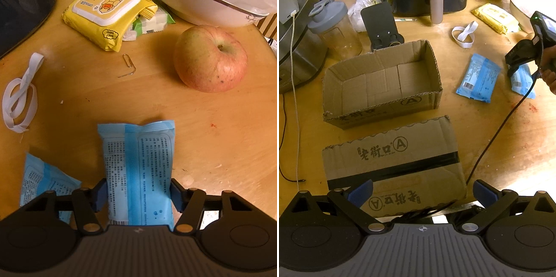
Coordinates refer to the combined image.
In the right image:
How far back from the lens is the closed cardboard box near x=392, y=157?
1: 413 millimeters
2: 234 millimeters
=> 2
Please determine whether the point at x=516, y=89 is closer to the camera than the point at x=428, y=197.
1: No
2: Yes
=> 1
distance from camera to the shaker bottle near x=336, y=31?
1: 718 millimeters
2: 417 millimeters
3: 242 millimeters
=> 3
Quick one: depth of the point at x=422, y=201?
1: 222 millimeters
2: 410 millimeters
=> 1
Say the depth of the point at x=374, y=83.
1: 184 millimeters
2: 345 millimeters
=> 2
